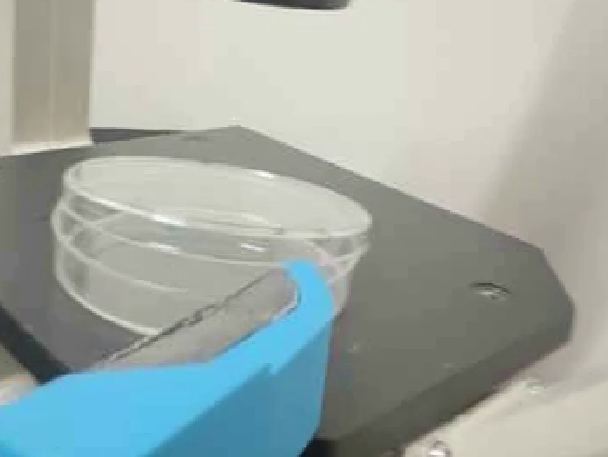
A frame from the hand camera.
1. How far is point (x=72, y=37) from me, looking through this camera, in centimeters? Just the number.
33.0
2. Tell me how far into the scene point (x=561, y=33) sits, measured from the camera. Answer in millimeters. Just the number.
374
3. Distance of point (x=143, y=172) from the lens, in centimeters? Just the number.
24.0
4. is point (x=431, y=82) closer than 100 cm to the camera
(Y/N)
Y.
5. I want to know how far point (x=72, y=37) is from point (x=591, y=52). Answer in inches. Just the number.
9.3
